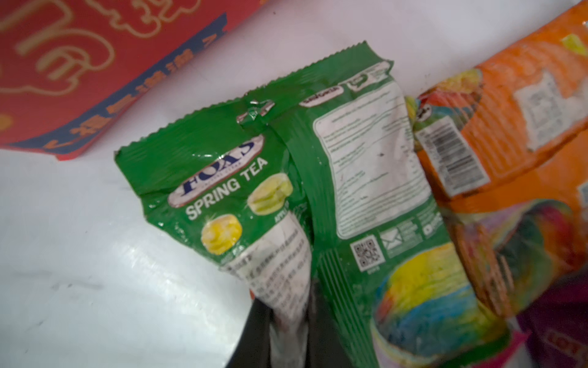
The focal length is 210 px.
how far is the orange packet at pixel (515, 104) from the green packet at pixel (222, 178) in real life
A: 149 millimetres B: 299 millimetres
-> A
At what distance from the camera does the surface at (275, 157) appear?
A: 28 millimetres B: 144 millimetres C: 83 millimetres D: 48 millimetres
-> C
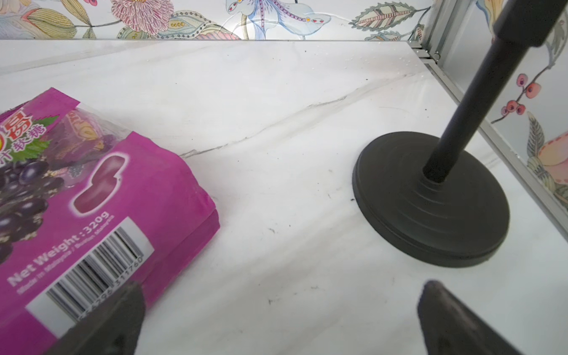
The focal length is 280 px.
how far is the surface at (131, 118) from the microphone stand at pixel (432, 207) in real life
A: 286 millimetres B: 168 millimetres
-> A
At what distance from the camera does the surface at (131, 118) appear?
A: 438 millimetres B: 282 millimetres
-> B
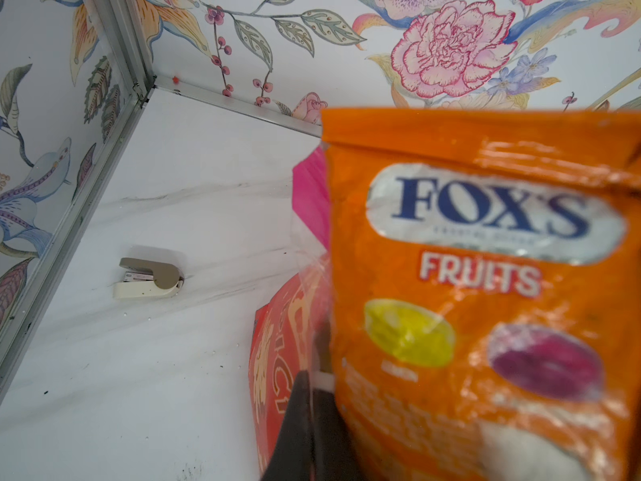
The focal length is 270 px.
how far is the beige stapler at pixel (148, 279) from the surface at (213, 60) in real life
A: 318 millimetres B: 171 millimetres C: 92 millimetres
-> A
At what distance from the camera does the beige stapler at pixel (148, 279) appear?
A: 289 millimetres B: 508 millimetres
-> A
